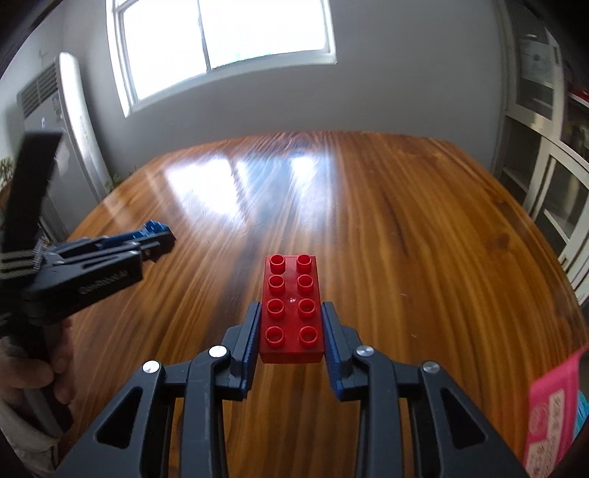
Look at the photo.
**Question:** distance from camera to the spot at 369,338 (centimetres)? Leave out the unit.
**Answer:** 15.3

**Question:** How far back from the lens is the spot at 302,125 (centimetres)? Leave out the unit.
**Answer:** 101.9

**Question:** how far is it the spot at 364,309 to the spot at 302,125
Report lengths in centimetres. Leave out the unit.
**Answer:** 108.8

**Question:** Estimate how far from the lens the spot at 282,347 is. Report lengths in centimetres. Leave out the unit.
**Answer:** 9.7

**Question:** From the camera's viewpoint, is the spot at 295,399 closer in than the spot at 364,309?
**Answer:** yes

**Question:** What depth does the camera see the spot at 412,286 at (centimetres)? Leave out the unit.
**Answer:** 18.0

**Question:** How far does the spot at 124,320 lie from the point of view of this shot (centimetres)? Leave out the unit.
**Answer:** 18.6

